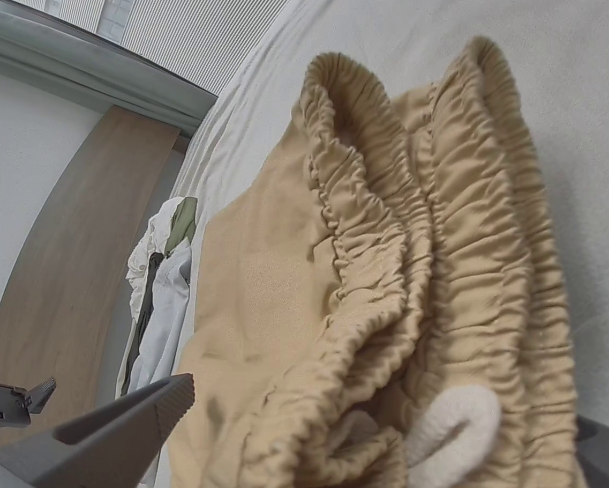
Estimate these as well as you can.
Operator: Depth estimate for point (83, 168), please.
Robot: 95.4 cm
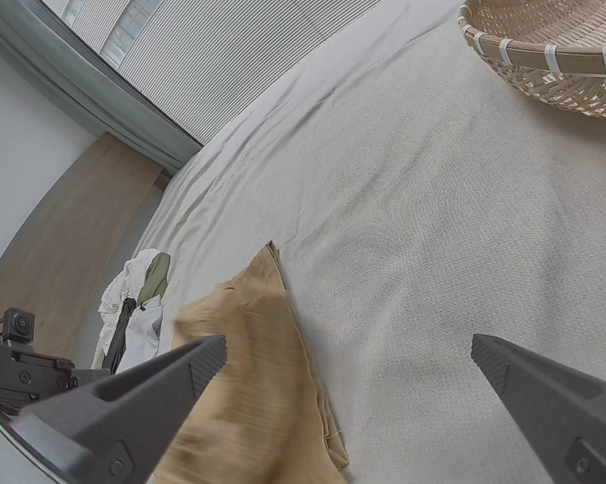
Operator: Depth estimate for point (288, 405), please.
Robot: 18.1 cm
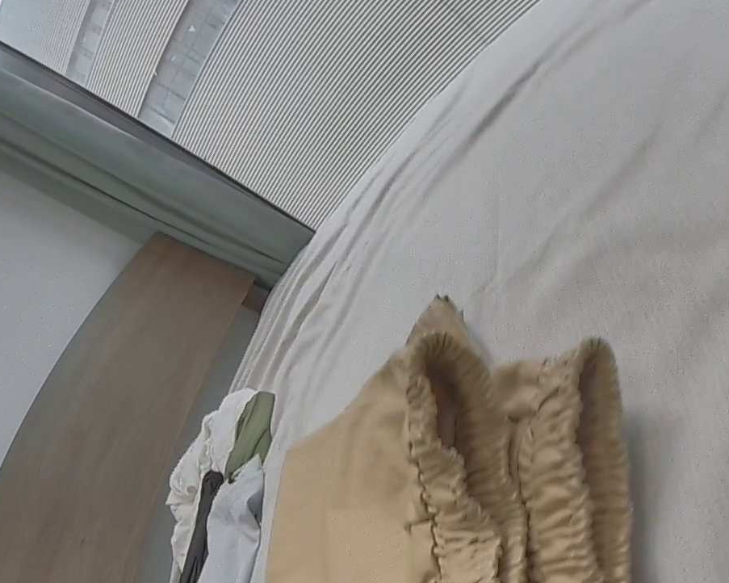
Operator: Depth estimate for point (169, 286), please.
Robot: 136.9 cm
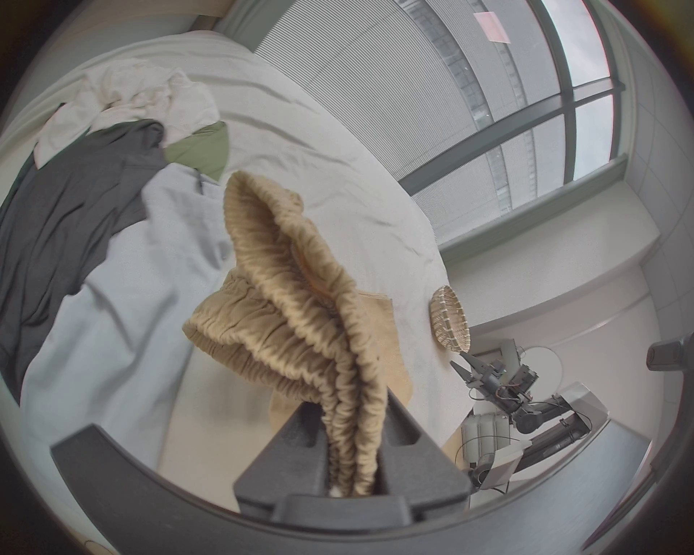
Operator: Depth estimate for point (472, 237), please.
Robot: 158.3 cm
